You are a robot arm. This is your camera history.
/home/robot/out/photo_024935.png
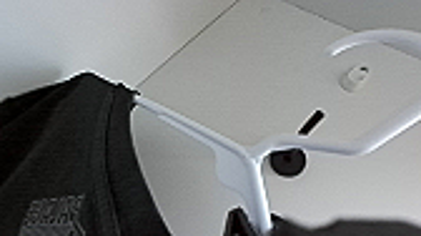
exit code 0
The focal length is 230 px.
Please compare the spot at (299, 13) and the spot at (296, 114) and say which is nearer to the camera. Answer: The spot at (296, 114).
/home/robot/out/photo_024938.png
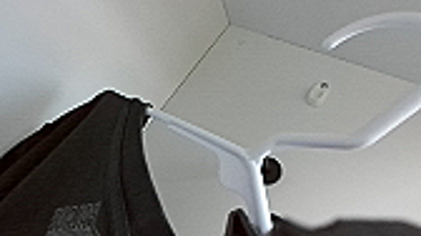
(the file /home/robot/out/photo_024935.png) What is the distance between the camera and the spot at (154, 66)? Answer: 34.4 cm.
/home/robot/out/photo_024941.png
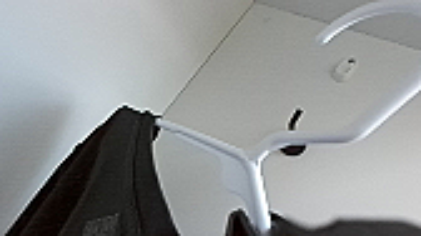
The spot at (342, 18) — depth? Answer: 37.7 cm.
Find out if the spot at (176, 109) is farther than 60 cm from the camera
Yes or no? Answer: No.
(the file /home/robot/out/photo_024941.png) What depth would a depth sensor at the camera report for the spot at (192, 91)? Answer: 45.4 cm.
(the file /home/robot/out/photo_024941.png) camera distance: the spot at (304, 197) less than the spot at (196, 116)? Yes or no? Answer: Yes.
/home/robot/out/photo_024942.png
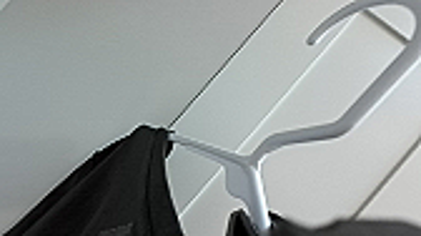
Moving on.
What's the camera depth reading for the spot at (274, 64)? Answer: 35.9 cm.
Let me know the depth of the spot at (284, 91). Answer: 36.1 cm.
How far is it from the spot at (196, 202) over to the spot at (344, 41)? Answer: 34.7 cm.
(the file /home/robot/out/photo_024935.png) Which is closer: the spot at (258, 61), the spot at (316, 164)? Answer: The spot at (316, 164).
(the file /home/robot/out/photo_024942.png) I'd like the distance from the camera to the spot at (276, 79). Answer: 36.0 cm.
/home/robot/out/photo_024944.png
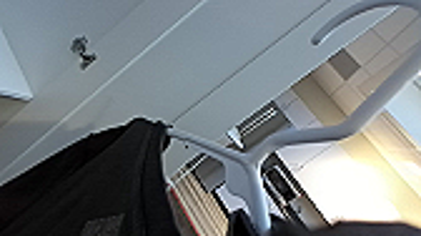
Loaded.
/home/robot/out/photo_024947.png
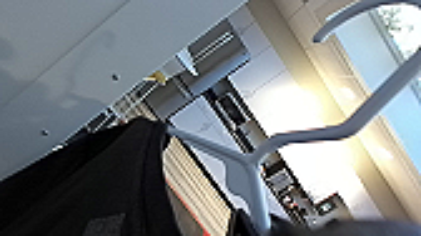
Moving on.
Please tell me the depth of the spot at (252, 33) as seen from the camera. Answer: 344.3 cm.
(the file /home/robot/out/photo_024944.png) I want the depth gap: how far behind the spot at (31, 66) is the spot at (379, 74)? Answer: 192.0 cm.
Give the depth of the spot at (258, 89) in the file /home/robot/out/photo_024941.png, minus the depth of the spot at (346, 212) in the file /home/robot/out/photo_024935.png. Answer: 16.8 cm.
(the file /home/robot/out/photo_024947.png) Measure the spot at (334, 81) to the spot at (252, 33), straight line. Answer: 145.6 cm.
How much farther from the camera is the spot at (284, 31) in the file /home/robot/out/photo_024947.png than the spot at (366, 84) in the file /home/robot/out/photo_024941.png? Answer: 312.7 cm.
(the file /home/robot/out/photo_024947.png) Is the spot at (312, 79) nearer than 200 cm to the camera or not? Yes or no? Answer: No.
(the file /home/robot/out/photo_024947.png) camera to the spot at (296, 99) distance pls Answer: 368.8 cm.
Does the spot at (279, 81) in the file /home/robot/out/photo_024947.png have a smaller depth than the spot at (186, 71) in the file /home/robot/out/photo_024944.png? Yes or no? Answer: No.
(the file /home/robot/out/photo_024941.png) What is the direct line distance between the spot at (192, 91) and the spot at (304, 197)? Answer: 27.5 cm.
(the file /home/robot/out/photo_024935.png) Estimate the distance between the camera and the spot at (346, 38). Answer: 32.4 cm.
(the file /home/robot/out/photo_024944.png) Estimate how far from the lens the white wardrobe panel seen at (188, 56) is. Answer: 54.2 cm.
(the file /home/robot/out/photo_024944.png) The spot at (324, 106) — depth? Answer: 363.9 cm.
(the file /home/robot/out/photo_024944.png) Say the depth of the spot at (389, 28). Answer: 215.6 cm.
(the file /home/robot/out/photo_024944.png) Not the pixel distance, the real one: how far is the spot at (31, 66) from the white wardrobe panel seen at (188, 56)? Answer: 45.2 cm.
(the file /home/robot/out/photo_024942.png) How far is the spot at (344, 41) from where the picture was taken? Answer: 35.3 cm.
